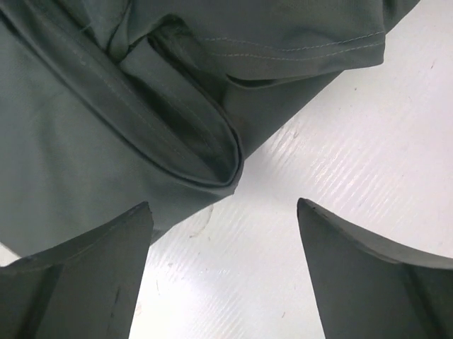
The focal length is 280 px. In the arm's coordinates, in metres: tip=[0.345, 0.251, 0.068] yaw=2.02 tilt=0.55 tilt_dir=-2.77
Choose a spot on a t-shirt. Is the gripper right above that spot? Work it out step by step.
T-shirt: at (141, 106)
Going straight down, the gripper lands at: (222, 182)
Offset right in the picture ≈ -0.049 m
Offset up in the picture ≈ 0.050 m
Picture right, in the arm's axes = (cos(yaw), sin(yaw)) = (cos(2.02), sin(2.02)) = (-0.434, 0.901)
Picture up, in the arm's axes = (-sin(yaw), cos(yaw)) = (-0.901, -0.434)
Move = offset right × picture right + offset up × picture up = -0.049 × (-0.434, 0.901) + 0.050 × (-0.901, -0.434) = (-0.024, -0.066) m
Target = tip + move = (0.345, 0.251) + (-0.024, -0.066) = (0.321, 0.185) m
Length of the move = √((-0.024)² + (-0.066)²) = 0.070 m
Lined up (within 0.02 m)? 0.070 ≥ 0.02, so no
